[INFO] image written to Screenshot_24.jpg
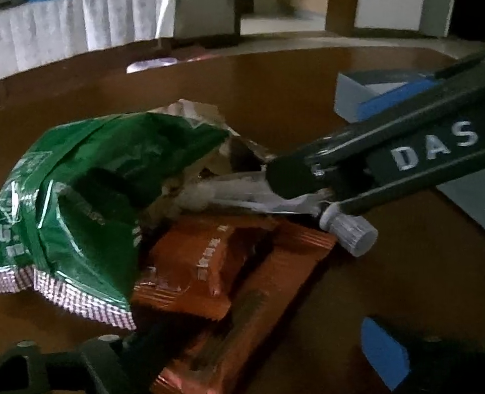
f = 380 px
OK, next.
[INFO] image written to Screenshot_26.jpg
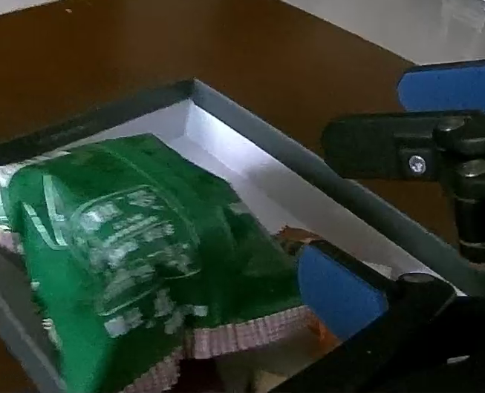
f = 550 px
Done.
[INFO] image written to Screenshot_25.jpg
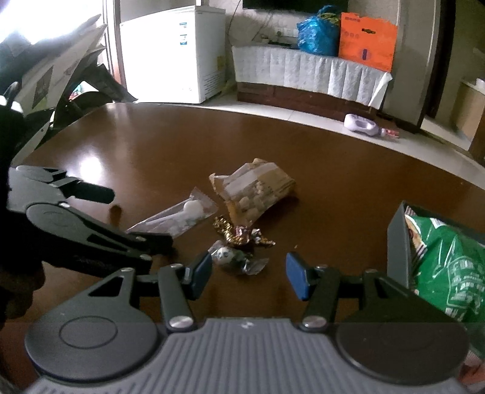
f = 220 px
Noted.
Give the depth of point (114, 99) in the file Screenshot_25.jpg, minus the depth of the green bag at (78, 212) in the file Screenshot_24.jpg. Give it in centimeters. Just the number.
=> 89.5
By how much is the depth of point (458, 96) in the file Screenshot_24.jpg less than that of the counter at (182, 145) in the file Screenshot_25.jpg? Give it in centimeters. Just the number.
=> 24.8
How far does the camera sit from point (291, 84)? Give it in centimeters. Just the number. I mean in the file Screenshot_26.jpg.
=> 41.0
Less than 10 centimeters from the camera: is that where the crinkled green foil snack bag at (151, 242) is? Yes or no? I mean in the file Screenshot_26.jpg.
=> No.
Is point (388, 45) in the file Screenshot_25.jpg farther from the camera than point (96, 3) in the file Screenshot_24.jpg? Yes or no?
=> No.
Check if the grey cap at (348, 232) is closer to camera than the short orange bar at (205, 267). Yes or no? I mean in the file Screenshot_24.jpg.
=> No.
